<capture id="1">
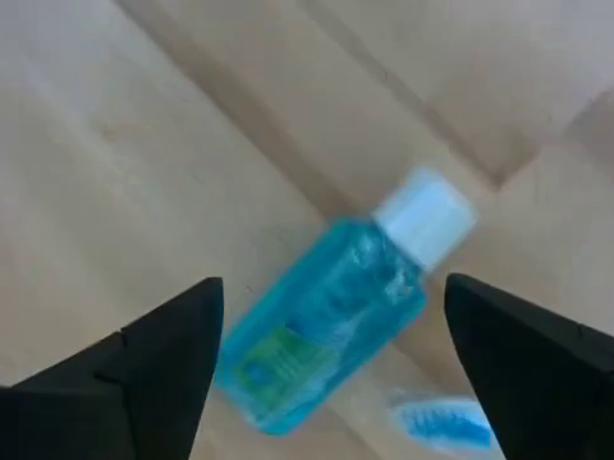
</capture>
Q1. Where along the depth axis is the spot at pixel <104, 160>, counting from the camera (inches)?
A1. 6 inches.

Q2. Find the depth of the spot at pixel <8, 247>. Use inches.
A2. 6 inches.

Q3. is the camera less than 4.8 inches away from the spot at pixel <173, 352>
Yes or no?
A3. Yes.

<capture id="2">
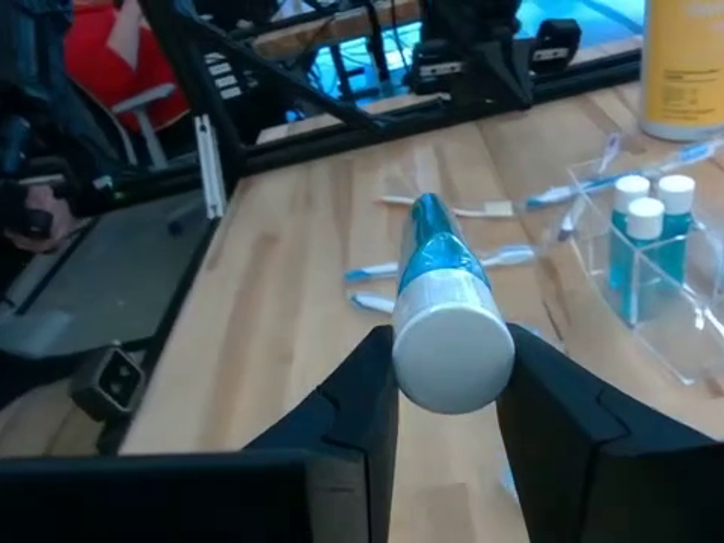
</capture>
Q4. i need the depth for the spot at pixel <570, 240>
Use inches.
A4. 18 inches.

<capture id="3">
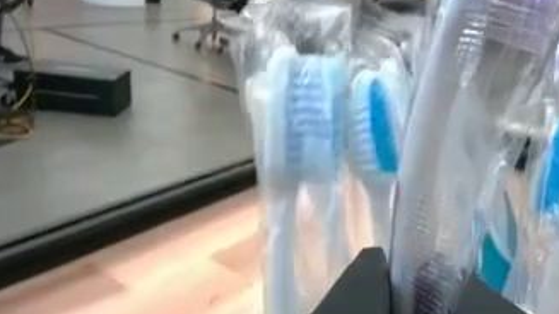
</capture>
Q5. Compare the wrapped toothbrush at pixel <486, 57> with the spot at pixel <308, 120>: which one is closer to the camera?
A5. The wrapped toothbrush at pixel <486, 57>.

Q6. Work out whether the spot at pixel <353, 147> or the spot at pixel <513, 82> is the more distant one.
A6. The spot at pixel <353, 147>.

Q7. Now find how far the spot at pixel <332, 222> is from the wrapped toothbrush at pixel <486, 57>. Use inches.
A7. 3 inches.

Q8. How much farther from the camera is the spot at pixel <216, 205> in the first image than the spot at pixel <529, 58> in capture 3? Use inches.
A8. 3 inches.

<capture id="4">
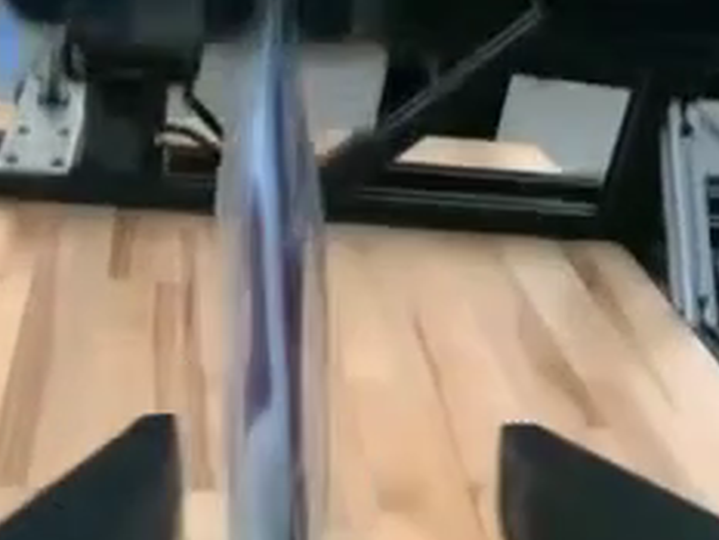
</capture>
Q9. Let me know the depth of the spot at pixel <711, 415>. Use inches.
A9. 23 inches.

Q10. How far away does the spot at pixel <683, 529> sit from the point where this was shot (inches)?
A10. 3 inches.

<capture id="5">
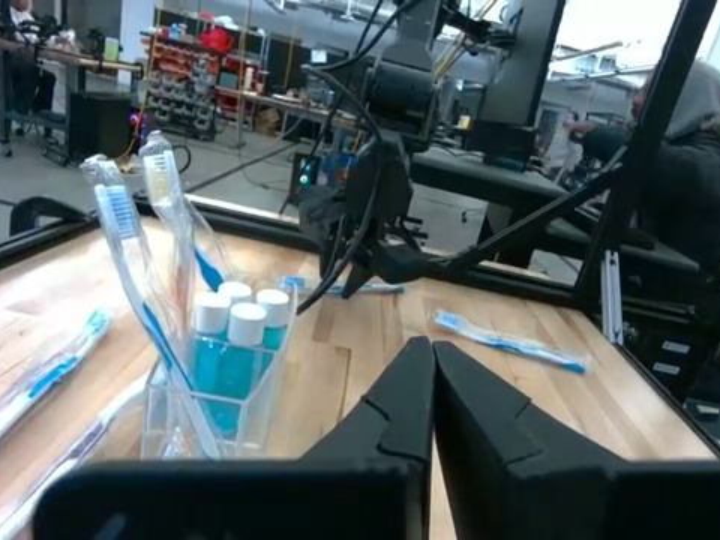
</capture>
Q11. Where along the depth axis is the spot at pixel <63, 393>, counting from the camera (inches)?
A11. 13 inches.

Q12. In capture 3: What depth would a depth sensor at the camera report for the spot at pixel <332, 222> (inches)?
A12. 6 inches.

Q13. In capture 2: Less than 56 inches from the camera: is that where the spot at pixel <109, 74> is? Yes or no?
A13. No.

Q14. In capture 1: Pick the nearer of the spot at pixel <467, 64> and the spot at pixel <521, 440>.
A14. The spot at pixel <521, 440>.

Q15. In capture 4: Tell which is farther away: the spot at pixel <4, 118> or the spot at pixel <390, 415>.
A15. The spot at pixel <4, 118>.

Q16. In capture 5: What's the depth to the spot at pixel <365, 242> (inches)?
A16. 20 inches.

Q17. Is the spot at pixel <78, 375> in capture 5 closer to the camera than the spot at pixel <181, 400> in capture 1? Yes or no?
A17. No.

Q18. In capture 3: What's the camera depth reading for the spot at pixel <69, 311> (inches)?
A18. 13 inches.

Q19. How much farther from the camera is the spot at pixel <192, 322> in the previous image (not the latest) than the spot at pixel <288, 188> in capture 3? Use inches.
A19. 17 inches.

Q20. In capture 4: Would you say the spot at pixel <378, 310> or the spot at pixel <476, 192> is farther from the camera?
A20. The spot at pixel <476, 192>.

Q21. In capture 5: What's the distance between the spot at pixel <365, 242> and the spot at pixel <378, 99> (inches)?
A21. 6 inches.

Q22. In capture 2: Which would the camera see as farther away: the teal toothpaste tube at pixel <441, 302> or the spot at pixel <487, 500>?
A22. The spot at pixel <487, 500>.

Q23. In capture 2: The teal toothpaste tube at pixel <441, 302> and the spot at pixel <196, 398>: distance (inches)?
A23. 16 inches.

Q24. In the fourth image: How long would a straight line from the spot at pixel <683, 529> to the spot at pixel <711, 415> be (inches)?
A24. 21 inches.

